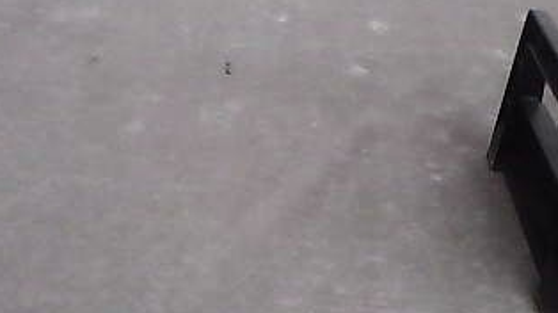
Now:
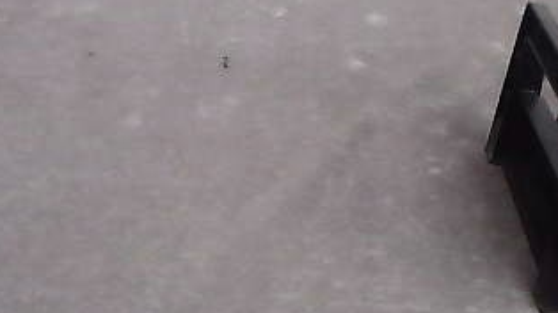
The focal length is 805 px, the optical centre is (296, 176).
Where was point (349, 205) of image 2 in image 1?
[350, 211]
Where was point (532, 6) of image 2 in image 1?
[533, 13]
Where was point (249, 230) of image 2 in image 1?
[251, 235]
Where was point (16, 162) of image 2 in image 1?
[19, 167]
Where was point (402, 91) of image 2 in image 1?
[404, 98]
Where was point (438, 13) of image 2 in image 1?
[439, 20]
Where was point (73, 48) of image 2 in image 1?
[76, 54]
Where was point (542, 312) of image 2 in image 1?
out of view
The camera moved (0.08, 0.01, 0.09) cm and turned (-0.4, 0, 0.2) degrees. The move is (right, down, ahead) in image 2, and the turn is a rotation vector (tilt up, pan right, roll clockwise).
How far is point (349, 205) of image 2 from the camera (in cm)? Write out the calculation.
In image 1: (350, 211)
Lens distortion: small
Without the rotation = (350, 211) rotated by (0.4, 0, -0.2) degrees = (350, 205)
Disparity in x = 350 - 349 = 1 px, too small to triangulate
Estimated depth: about 35.9 cm
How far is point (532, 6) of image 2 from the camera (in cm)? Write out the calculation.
In image 1: (533, 13)
Lens distortion: small
Without the rotation = (533, 13) rotated by (0.4, 0, -0.2) degrees = (533, 6)
Disparity in x = 533 - 532 = 1 px, too small to triangulate
Estimated depth: about 36.6 cm
